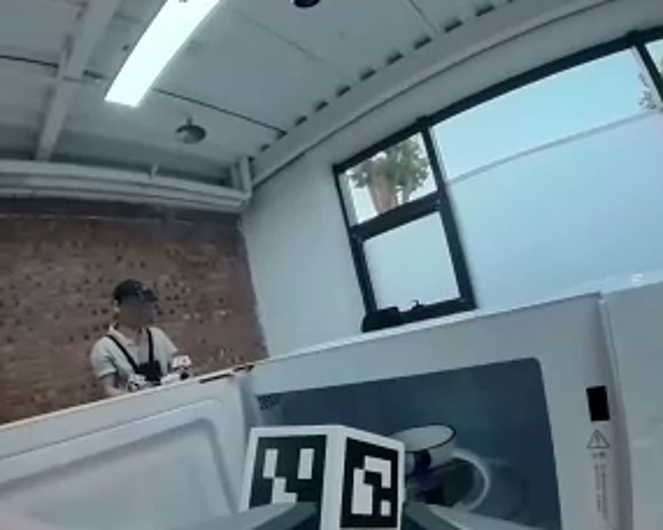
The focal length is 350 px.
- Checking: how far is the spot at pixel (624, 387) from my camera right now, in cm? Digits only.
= 14
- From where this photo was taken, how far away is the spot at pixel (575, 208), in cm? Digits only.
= 209
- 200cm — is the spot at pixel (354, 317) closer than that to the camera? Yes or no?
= No.
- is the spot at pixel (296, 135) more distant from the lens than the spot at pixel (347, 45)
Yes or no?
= Yes.
